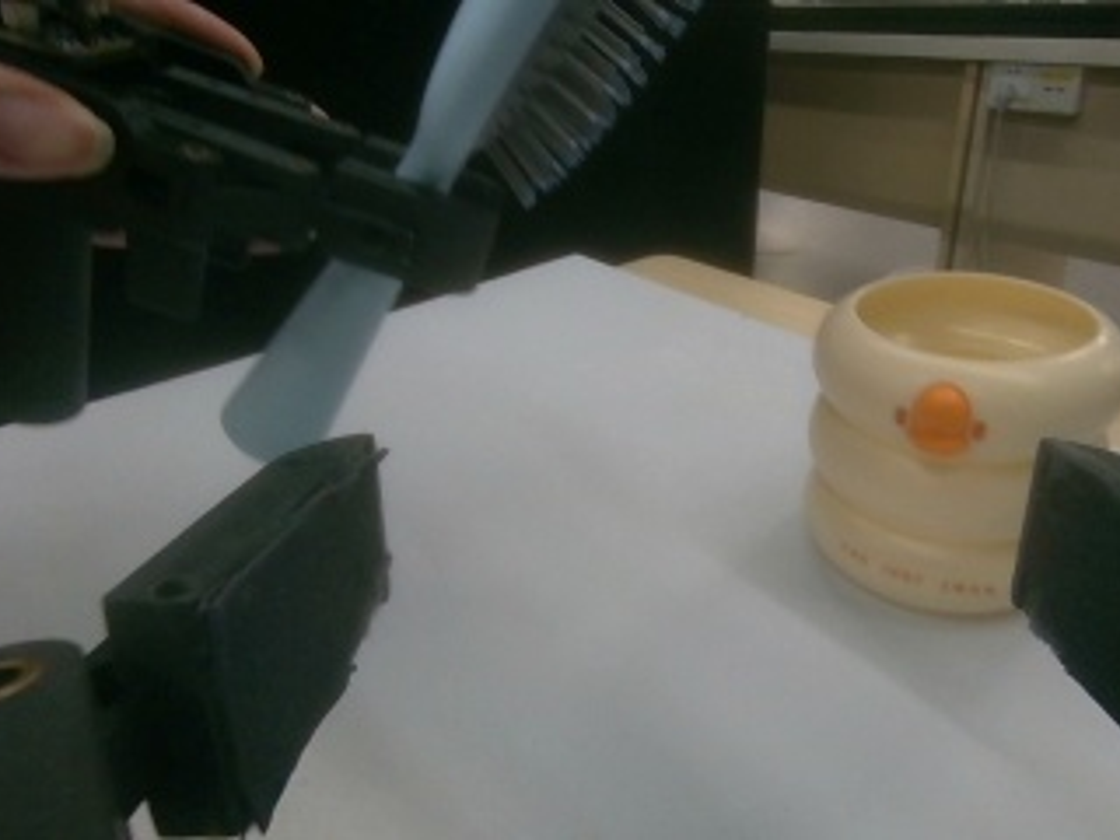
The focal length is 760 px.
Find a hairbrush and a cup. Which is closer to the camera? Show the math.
Hairbrush: at (467, 106), depth ≈ 17.2 cm
Cup: at (967, 435), depth ≈ 23.0 cm
Compare the depths: 17.2 < 23.0
Answer: hairbrush
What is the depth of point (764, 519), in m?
0.333
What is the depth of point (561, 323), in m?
0.532
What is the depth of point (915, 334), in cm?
29.9
